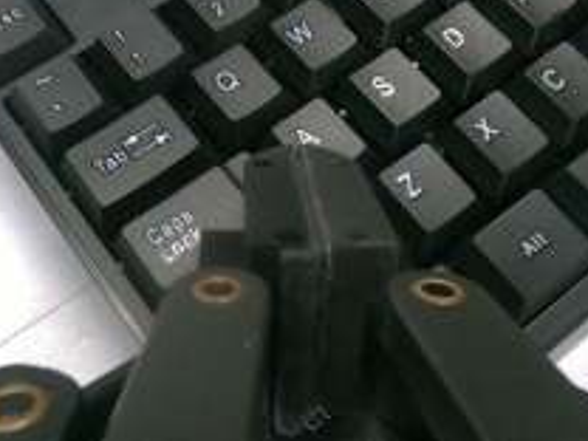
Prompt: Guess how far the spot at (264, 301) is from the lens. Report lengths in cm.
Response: 6.6 centimetres

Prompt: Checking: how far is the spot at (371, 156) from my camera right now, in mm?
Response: 117 millimetres

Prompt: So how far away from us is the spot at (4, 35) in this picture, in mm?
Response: 119 millimetres

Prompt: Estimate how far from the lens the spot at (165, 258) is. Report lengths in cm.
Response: 10.4 centimetres

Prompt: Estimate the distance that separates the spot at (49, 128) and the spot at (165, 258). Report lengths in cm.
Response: 3.4 centimetres

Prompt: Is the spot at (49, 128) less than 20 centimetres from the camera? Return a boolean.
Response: true

